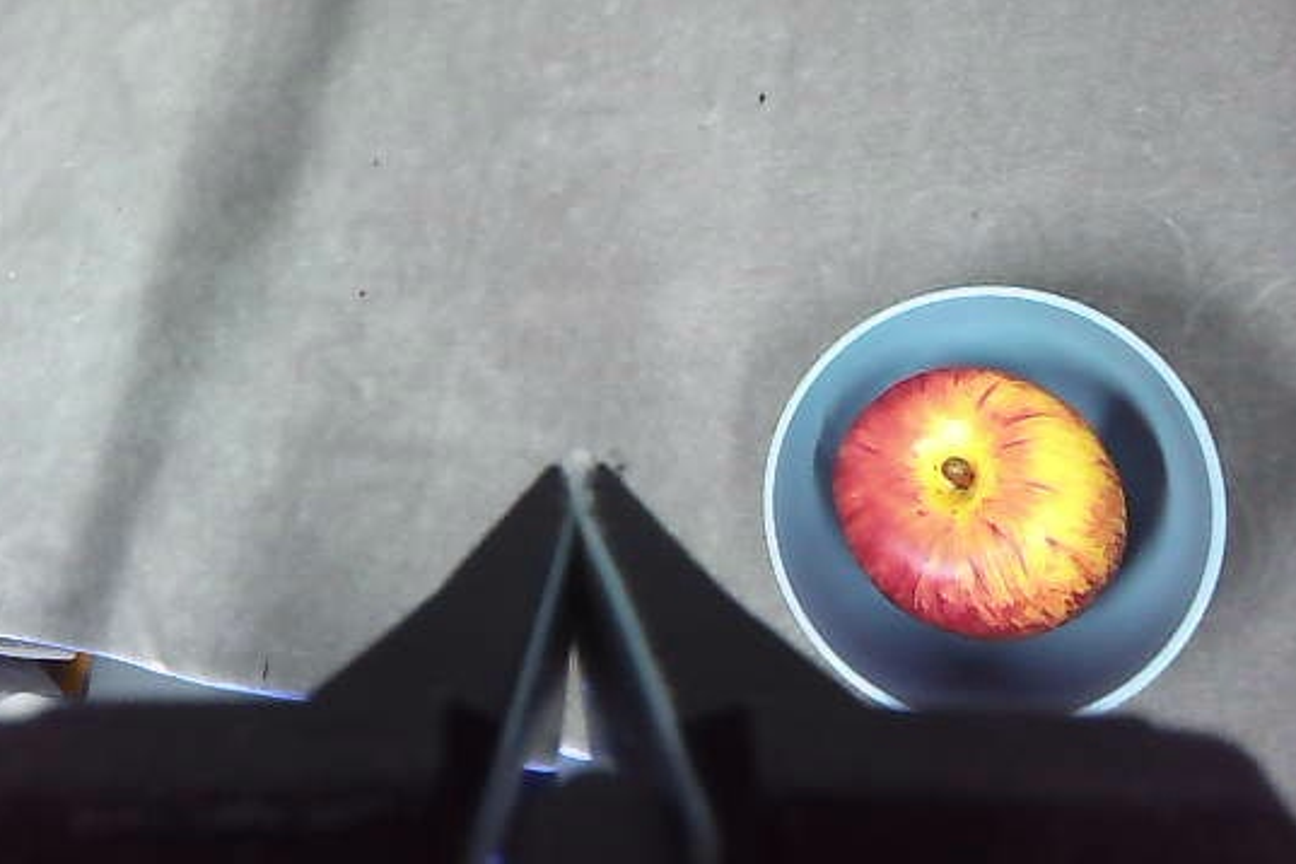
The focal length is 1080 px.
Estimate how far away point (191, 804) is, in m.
0.052
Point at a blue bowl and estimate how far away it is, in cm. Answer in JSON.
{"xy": [1178, 505], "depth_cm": 29.2}
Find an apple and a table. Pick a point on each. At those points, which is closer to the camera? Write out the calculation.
Apple: at (978, 505), depth ≈ 28.6 cm
Table: at (392, 235), depth ≈ 53.7 cm
Comparison: 28.6 < 53.7
Answer: apple
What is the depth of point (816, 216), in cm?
41.4
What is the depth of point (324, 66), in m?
0.612
